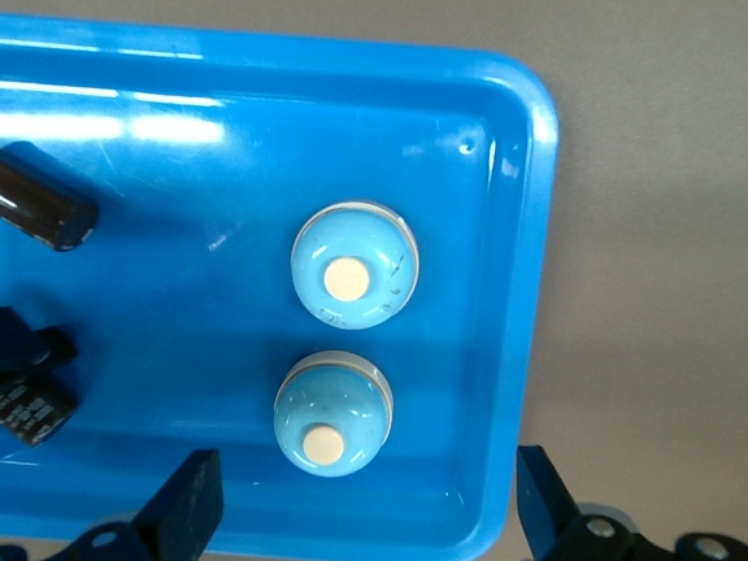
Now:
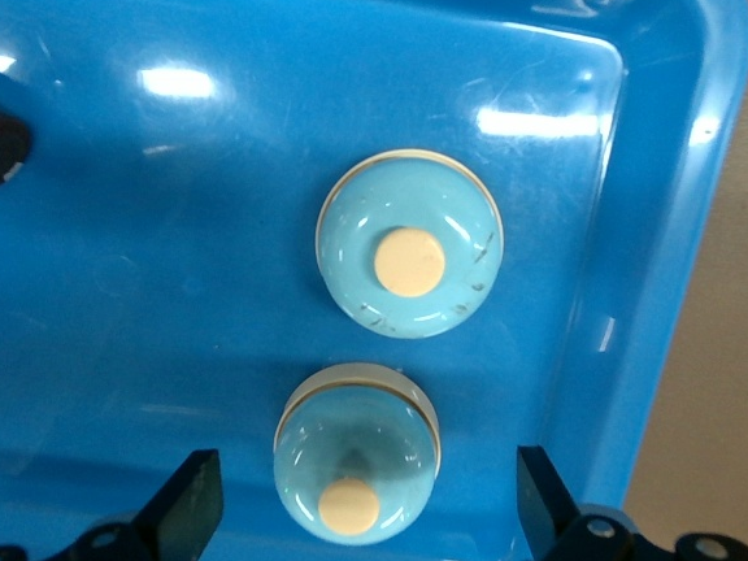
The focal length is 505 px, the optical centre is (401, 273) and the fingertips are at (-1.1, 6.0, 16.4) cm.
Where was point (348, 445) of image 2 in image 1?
[320, 404]
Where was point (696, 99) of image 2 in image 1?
[528, 158]
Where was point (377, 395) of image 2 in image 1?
[340, 370]
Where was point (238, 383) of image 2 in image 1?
[249, 369]
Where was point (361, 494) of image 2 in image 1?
[331, 436]
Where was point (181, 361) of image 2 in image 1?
[207, 357]
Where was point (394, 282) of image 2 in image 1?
[337, 292]
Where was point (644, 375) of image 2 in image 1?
[519, 344]
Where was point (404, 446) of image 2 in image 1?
[359, 403]
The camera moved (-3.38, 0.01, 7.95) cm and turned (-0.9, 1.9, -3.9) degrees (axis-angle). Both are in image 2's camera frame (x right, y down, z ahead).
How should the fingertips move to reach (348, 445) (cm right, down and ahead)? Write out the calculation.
Match in image 1: (320, 404)
Lens distortion: small
Without the rotation = (320, 404) rotated by (0.9, -1.9, 3.9) degrees = (295, 390)
Disparity in y = 390 - 445 = -55 px
Pixels from centre = 390 - 273 = 117 px
Depth = (focal length * move down - pixels from centre * move ahead) / disparity = (505 * 0.01 - 117 * 7.95) / (-55) = (5.05 - 930.15) / (-55) = -925.1 / (-55) = 16.8 cm
Right of the camera = (x - centre x) * depth / focal length = (348 - 401) * 16.8 / 505 = -1.8 cm
Down from the camera = (y - centre y) * depth / focal length = (445 - 273) * 16.8 / 505 = 5.7 cm
Offset = (right, down, depth) - fingertips = (-1.8, 5.7, 16.8) - (-1.1, 6.0, 16.4) = (-0.7, -0.3, 0.4) cm
Would the fingertips close on that exact spot? yes
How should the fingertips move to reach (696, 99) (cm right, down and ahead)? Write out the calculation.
Match in image 1: (528, 158)
Lens distortion: small
Without the rotation = (528, 158) rotated by (0.9, -1.9, 3.9) degrees = (519, 159)
Disparity in x = 519 - 696 = -177 px
Pixels from centre = 519 - 401 = 118 px
Depth = (focal length * move right - pixels from centre * move ahead) / disparity = (505 * (-3.38) - 118 * 7.95) / (-177) = (-1706.9 - 938.1) / (-177) = -2645 / (-177) = 14.9 cm
Right of the camera = (x - centre x) * depth / focal length = (696 - 401) * 14.9 / 505 = 8.7 cm
Down from the camera = (y - centre y) * depth / focal length = (99 - 273) * 14.9 / 505 = -5.1 cm
Offset = (right, down, depth) - fingertips = (8.7, -5.1, 14.9) - (-1.1, 6.0, 16.4) = (9.8, -11.1, -1.5) cm
Would the fingertips close on that exact spot? no
